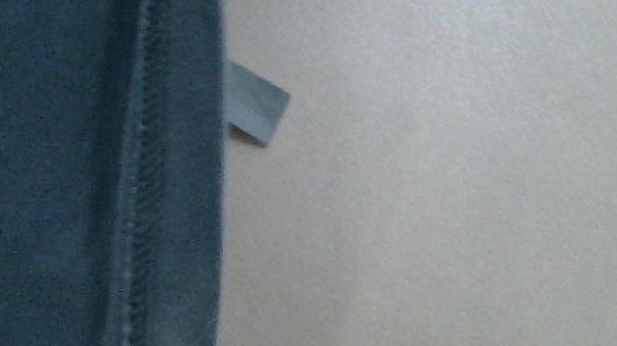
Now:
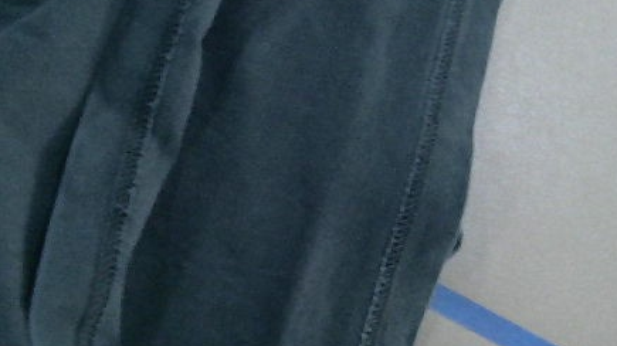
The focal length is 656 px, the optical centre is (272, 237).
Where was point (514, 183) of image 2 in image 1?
out of view
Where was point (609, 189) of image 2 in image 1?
out of view
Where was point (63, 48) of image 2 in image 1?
out of view
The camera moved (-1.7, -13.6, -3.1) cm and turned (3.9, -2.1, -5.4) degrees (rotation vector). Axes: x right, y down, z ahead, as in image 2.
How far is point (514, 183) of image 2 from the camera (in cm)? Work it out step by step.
Same point in image 1: out of view, so can't triangulate
Depth: about 24.2 cm
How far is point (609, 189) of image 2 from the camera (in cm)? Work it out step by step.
Same point in image 1: out of view, so can't triangulate
Depth: about 24.7 cm
